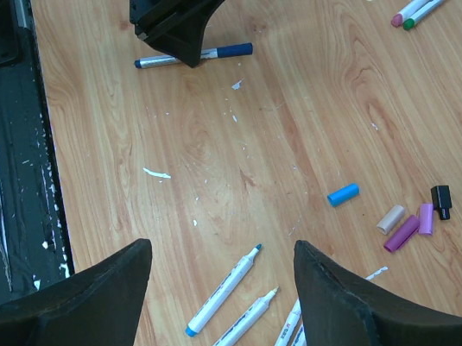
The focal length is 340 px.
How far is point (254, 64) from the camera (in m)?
0.393
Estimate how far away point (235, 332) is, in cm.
31.6
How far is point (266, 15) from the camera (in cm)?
40.8
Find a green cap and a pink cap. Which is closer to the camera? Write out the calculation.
Green cap: pixel (409, 23), depth ≈ 37.7 cm
Pink cap: pixel (427, 207), depth ≈ 32.6 cm
Compare the depths: 32.6 < 37.7
Answer: pink cap
